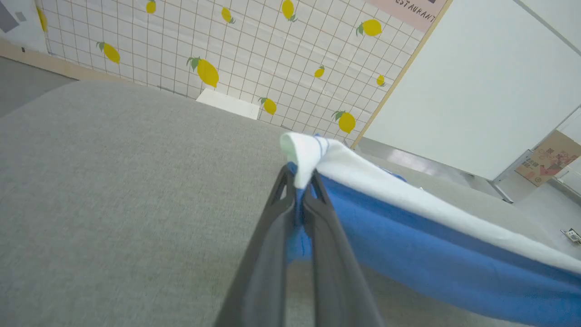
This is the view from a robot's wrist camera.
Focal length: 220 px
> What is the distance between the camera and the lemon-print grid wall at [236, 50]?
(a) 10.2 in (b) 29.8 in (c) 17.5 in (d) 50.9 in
(b)
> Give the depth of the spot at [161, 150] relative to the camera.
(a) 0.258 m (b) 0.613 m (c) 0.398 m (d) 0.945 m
(a)
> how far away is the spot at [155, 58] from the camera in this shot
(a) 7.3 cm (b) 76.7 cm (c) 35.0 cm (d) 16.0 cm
(b)
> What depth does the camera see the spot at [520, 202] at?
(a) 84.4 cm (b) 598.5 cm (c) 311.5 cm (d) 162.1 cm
(d)
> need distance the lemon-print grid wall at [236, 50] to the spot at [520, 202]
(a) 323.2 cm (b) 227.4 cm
(b)
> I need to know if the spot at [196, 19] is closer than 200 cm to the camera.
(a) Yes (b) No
(a)
